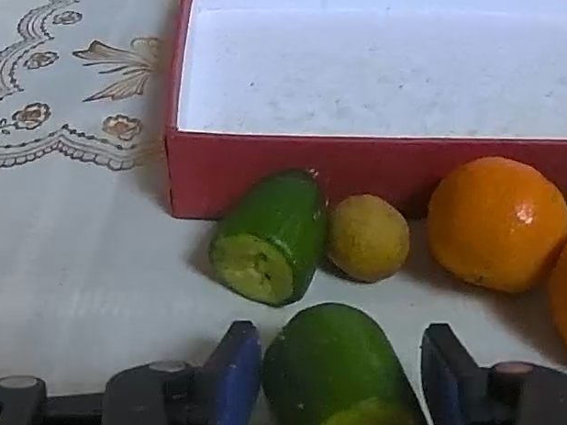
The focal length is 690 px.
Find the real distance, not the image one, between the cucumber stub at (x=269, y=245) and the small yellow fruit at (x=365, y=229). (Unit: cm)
Approximately 3.2 centimeters.
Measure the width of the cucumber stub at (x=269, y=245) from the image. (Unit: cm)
Approximately 2.9 centimeters.
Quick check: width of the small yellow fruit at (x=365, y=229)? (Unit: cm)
Approximately 2.4 centimeters.
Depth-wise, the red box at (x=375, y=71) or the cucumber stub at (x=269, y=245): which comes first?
The cucumber stub.
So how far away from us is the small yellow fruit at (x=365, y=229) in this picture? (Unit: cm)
Approximately 20.0 centimeters.
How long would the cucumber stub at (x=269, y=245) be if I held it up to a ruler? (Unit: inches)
Approximately 1.6 inches.
